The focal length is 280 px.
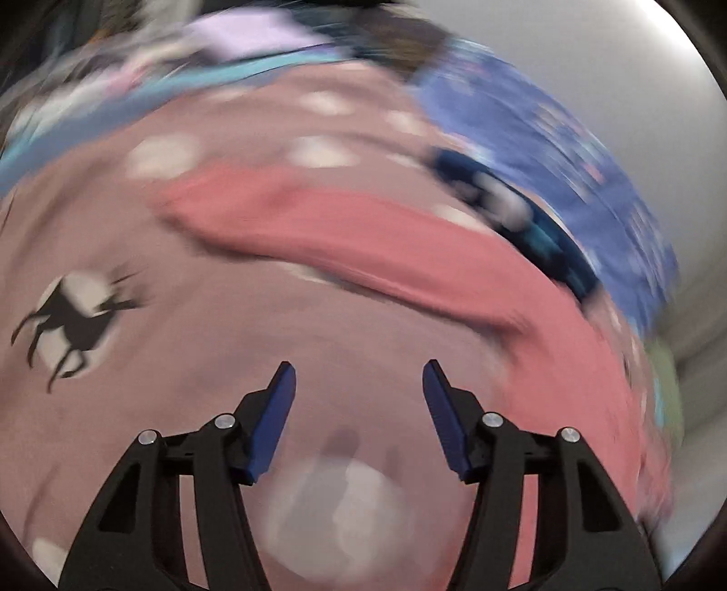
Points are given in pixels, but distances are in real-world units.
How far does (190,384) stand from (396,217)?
0.718 feet

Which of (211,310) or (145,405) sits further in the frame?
(211,310)

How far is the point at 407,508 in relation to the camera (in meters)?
0.119

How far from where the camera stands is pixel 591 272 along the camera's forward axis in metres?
0.354

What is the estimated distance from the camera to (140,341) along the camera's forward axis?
12.1 centimetres

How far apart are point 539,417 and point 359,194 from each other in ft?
0.875

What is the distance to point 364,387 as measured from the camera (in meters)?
0.152

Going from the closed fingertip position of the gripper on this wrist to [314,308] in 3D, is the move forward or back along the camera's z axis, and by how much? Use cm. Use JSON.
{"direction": "forward", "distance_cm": 4.1}

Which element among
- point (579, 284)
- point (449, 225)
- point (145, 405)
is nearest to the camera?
point (145, 405)

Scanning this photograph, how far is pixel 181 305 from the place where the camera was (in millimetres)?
142

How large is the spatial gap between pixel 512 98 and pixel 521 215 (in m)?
0.730

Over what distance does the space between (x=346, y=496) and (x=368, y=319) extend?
0.108 meters

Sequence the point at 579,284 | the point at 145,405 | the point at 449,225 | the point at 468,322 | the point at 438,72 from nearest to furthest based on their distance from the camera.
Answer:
the point at 145,405, the point at 468,322, the point at 449,225, the point at 579,284, the point at 438,72

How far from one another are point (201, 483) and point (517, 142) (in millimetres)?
1096

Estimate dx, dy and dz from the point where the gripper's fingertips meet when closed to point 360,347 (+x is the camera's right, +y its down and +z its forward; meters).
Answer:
(0.000, -0.004, 0.035)

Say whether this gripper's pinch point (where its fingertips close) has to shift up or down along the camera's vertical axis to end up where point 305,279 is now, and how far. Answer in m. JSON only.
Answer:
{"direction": "up", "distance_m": 0.046}

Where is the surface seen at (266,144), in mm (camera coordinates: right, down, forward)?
(-103, -166, 262)

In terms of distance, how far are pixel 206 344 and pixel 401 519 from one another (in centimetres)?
14.3

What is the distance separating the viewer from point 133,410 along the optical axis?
3.86 inches

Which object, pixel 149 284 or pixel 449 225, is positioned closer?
pixel 149 284

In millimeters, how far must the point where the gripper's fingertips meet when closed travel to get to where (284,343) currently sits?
48

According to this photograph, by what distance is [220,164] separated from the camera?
21.7 centimetres

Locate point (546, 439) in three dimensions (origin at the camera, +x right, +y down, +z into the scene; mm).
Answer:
(57, 44, 63)

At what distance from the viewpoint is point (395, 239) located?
0.235m

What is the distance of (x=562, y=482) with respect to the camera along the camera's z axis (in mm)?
45

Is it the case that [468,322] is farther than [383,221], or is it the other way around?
[383,221]

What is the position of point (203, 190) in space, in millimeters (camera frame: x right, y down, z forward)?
(-131, -88, 194)
